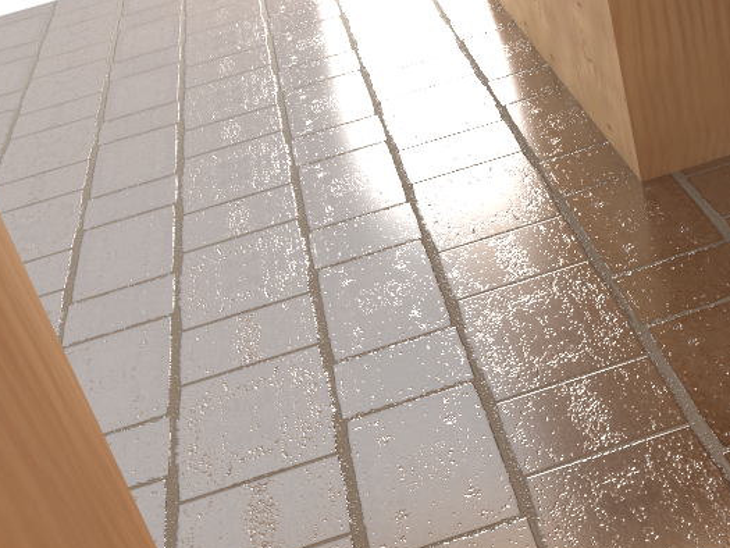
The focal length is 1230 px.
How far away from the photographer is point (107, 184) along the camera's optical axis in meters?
5.00

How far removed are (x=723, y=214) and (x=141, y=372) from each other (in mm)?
1775

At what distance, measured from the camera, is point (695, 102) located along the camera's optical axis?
3751 mm

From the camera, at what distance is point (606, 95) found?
397cm

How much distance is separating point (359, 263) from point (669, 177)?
102 centimetres

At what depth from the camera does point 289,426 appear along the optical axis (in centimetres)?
328

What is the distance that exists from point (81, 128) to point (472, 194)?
7.43 feet

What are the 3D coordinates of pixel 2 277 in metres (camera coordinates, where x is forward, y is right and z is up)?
(0.75, -0.21, 0.00)

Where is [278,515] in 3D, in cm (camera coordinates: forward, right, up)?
(299, -20, -57)

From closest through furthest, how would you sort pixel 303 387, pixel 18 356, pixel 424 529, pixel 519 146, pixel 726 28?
1. pixel 18 356
2. pixel 424 529
3. pixel 303 387
4. pixel 726 28
5. pixel 519 146

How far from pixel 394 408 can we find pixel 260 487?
39 centimetres

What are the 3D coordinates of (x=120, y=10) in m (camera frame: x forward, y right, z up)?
(7.18, -1.41, 1.52)

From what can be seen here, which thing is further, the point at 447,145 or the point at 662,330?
the point at 447,145

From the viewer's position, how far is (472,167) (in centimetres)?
427

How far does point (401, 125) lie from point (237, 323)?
1.29 metres

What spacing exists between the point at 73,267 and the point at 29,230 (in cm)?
48

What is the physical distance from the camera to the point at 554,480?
2.82 meters

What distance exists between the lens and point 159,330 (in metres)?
3.89

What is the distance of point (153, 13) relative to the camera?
6949mm

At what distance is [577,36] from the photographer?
13.6ft

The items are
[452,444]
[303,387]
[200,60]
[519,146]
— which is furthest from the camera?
[200,60]

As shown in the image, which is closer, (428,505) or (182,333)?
(428,505)

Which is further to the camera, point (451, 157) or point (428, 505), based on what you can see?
point (451, 157)
